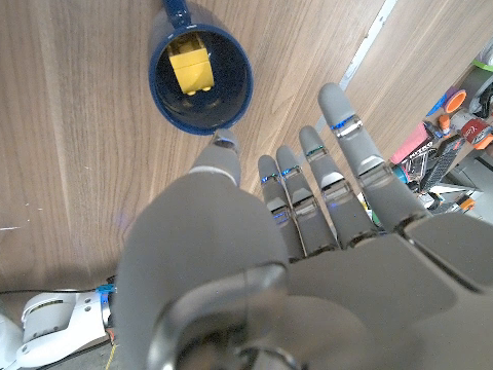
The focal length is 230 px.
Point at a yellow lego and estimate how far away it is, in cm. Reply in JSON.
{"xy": [187, 50], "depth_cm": 19.6}
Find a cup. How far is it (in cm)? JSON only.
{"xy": [202, 112], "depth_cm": 22.5}
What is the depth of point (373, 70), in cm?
36.6
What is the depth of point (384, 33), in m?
0.330
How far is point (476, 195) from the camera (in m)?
1.666
